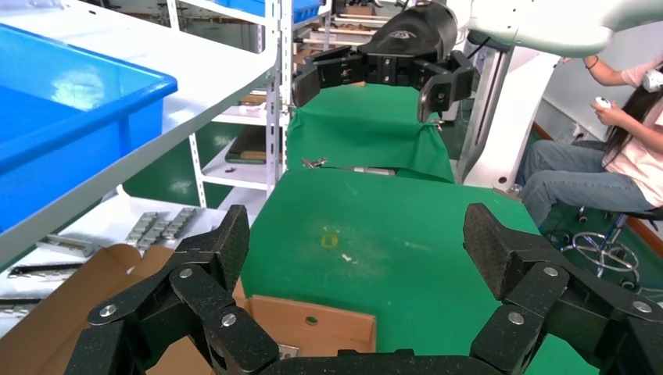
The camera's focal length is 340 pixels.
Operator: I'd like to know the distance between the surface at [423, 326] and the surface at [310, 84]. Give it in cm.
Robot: 38.9
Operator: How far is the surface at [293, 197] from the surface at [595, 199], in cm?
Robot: 137.6
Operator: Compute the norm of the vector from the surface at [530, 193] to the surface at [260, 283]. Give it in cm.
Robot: 144.4
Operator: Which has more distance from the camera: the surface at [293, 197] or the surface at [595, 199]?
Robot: surface at [595, 199]
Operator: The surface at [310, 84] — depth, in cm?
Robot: 28.8
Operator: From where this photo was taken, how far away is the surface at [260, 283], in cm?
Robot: 54.8
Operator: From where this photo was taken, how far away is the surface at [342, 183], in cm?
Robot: 81.9
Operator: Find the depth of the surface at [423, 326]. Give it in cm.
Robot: 49.9
